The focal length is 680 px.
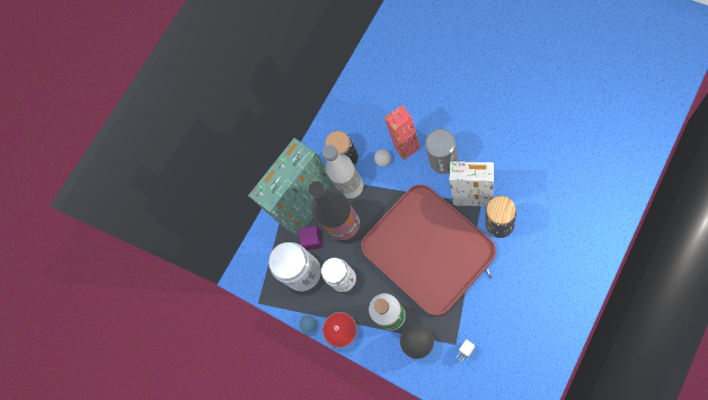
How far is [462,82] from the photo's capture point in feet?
5.37

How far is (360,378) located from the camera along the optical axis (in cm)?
208.8

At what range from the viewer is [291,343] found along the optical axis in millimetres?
2158

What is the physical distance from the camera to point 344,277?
1.44 metres

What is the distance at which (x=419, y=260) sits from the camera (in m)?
1.52

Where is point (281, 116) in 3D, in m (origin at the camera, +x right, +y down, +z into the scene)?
(-0.204, -0.234, 1.912)

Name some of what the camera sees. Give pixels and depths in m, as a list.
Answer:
- can (441,150): 1.466 m
- box (471,183): 1.383 m
- bottle (335,213): 1.377 m
- jar (499,216): 1.398 m

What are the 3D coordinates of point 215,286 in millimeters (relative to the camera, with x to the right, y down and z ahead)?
(-452, 284, 2259)

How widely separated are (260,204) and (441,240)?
41.6 centimetres

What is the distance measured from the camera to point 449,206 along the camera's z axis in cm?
154.5

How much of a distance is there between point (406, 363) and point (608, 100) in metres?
0.76

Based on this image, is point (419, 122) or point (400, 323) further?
point (419, 122)

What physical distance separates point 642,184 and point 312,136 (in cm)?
77.0

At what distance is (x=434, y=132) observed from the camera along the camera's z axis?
58.29 inches

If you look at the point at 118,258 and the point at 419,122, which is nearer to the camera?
the point at 419,122

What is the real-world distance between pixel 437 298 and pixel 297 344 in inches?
31.12

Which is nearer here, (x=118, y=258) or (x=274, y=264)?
(x=274, y=264)

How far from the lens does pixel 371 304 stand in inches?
55.27
